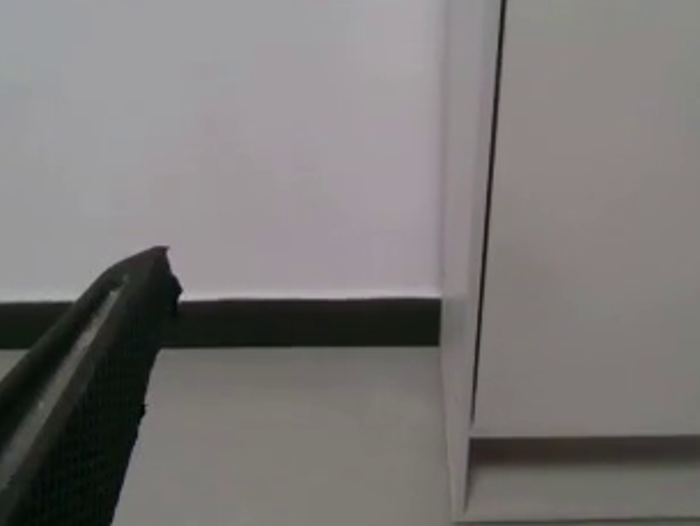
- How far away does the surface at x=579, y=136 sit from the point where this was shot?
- I'd estimate 40.4cm.
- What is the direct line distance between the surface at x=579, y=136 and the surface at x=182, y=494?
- roughly 46.9cm
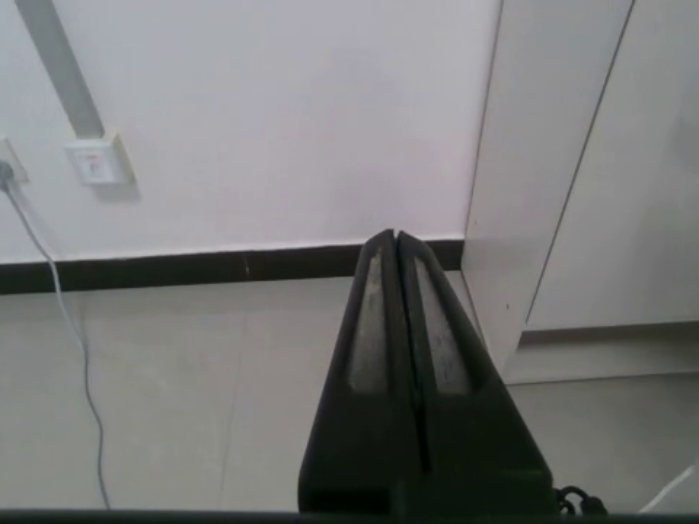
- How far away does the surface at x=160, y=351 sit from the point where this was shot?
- I'd estimate 67.8cm.
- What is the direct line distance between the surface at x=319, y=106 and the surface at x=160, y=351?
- roughly 40.7cm
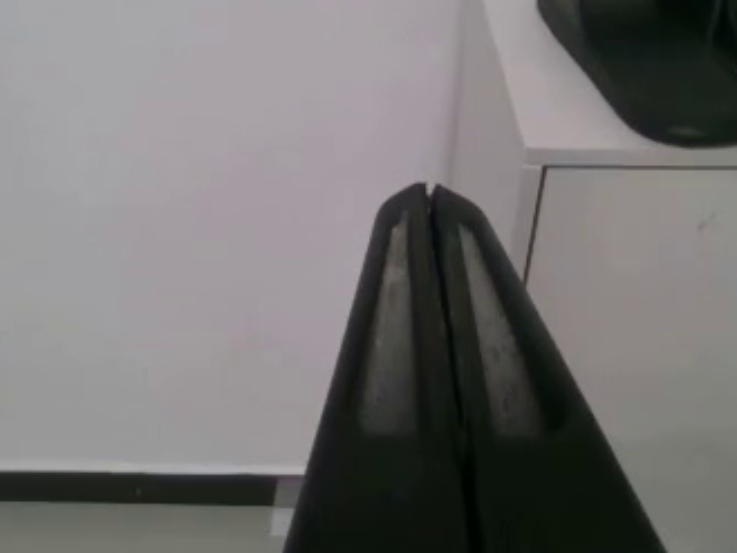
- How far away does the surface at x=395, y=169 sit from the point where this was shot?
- I'd estimate 58.3cm.
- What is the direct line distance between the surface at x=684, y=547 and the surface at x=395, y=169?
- roughly 34.2cm
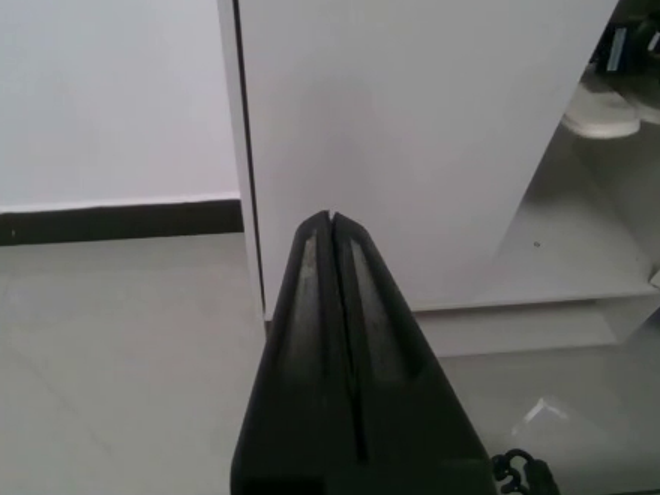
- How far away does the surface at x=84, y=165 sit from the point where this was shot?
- I'd estimate 58.3cm.
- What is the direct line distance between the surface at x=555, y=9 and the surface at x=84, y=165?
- roughly 53.0cm
